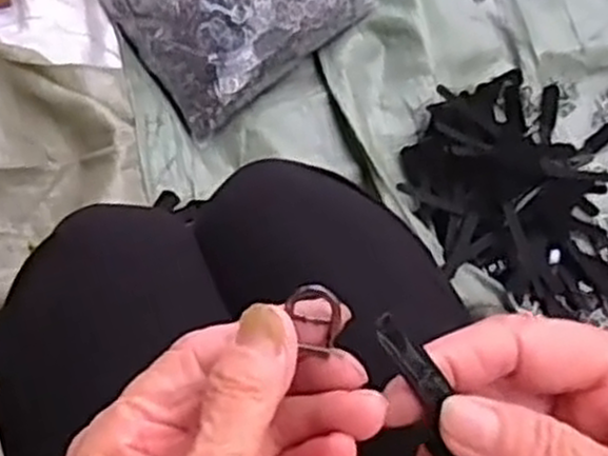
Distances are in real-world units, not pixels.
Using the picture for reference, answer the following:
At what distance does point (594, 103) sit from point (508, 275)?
220 millimetres

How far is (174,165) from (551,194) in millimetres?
360

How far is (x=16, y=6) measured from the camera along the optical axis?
85.5 centimetres

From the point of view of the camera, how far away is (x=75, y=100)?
0.789 m

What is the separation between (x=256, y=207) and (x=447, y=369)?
0.712ft

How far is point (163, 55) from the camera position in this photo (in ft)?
2.708

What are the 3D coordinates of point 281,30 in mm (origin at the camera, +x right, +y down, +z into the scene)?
(-24, -196, 824)

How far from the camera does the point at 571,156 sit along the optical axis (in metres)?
0.859

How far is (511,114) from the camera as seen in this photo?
86.8cm

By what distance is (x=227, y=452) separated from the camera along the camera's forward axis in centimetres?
22.5

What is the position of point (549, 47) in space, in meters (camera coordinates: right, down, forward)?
(0.253, -0.190, 0.905)

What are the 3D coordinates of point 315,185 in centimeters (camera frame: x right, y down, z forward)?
(0.5, -2.3, 46.3)

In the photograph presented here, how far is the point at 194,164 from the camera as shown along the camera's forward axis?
80.9 centimetres

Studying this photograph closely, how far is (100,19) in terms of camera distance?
2.828ft

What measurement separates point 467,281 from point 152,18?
0.403 metres

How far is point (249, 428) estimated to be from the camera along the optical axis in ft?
0.755
